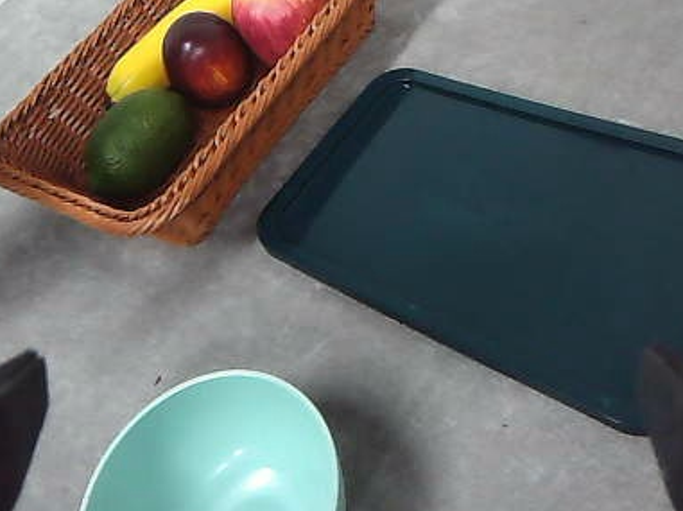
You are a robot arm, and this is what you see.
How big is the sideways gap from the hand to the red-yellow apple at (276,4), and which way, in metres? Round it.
left: 0.04 m
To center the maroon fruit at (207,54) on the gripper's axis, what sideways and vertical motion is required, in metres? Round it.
left: 0.09 m, down: 0.05 m
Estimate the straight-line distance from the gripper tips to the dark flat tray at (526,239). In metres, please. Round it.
roughly 0.33 m
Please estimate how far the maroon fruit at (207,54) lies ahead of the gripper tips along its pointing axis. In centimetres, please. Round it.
roughly 43 cm
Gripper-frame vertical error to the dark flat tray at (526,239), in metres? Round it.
down: 0.12 m
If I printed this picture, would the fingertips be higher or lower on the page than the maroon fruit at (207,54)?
lower
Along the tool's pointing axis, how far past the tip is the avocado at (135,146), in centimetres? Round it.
roughly 38 cm
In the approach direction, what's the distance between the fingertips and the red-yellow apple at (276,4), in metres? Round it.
roughly 0.44 m
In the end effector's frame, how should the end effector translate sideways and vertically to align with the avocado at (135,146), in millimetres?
left: 132 mm, down: 94 mm
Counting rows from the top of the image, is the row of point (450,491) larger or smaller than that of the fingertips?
larger
